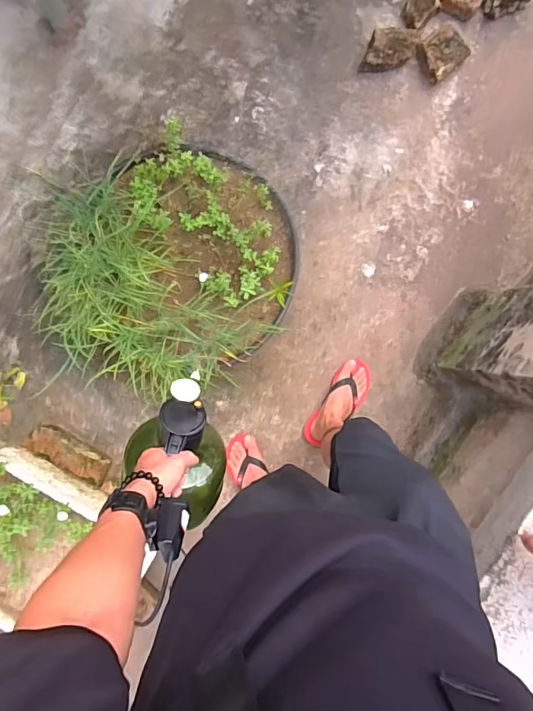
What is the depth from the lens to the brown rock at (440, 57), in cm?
130.5
